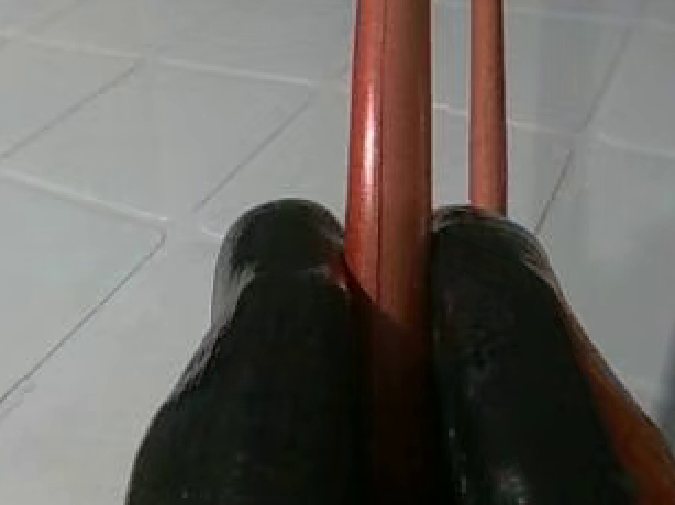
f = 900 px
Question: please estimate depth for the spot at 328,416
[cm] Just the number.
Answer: 6.4

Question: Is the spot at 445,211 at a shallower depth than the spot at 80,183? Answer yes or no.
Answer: Yes

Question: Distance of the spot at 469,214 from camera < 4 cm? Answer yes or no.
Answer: No

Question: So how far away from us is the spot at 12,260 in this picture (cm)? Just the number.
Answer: 29.8

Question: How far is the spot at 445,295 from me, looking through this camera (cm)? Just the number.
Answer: 7.7

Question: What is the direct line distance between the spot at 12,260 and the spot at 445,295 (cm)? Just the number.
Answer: 25.1

